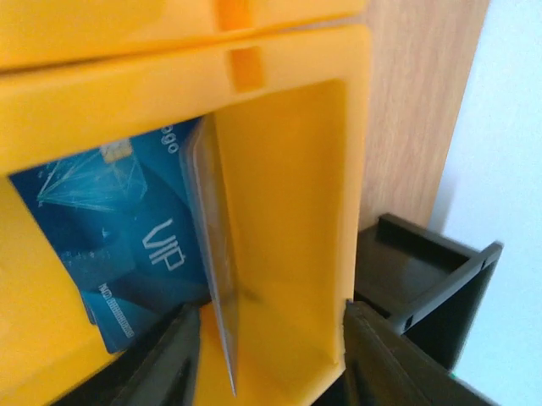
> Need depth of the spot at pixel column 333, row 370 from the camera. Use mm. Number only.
119
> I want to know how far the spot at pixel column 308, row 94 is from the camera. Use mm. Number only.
81
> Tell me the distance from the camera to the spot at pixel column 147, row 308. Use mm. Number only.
125
